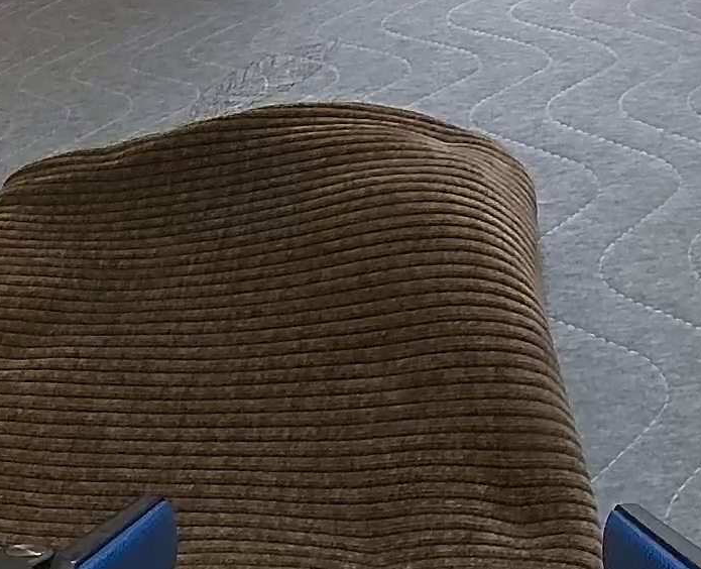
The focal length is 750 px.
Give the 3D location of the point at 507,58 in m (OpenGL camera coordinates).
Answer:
(0.124, 0.183, -0.580)

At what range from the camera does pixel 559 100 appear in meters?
0.534

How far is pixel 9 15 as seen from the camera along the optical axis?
2.461ft

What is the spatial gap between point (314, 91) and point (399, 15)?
135 millimetres

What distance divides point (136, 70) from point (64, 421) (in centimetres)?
40.8

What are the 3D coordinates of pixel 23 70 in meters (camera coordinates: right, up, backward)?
(-0.312, 0.207, -0.654)

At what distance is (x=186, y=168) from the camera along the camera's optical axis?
1.244 feet

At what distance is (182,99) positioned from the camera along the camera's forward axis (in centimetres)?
58.3

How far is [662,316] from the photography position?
393 millimetres

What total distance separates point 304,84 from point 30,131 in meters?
0.231

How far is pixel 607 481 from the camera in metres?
0.330

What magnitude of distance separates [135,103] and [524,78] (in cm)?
30.9

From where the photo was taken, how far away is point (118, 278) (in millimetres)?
352

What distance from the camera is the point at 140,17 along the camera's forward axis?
69.4 cm

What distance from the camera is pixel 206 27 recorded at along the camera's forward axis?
2.160ft

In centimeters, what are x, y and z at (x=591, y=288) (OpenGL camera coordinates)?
(13.6, -0.1, -41.3)
